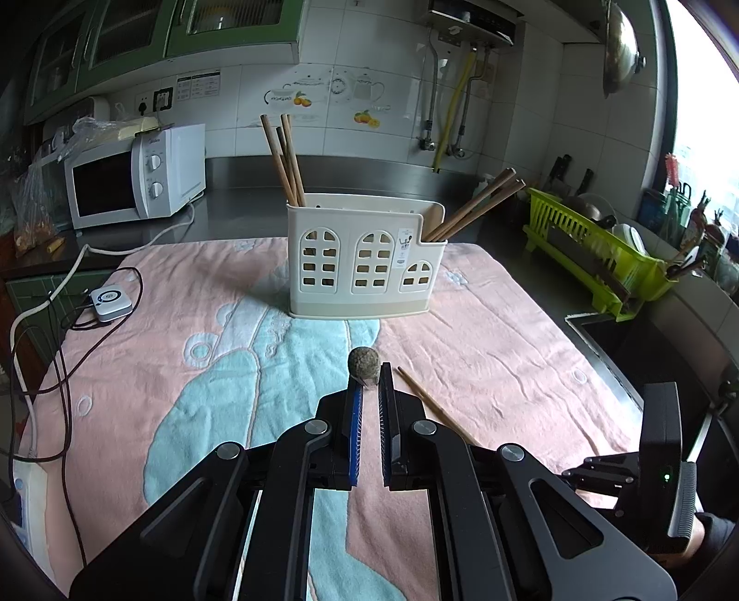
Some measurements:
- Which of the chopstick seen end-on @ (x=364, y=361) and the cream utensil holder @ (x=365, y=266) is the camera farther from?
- The cream utensil holder
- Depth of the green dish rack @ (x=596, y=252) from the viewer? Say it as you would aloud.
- Fifty-two centimetres
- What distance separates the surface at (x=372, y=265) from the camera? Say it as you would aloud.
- Thirty-three centimetres
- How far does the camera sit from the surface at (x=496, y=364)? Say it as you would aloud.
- Thirty-three centimetres
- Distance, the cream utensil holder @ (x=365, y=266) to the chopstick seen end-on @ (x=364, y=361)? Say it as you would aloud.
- Twenty-one centimetres
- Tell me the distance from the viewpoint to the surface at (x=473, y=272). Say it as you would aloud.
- Fifty-three centimetres
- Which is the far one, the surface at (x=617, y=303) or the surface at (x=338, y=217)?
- The surface at (x=617, y=303)
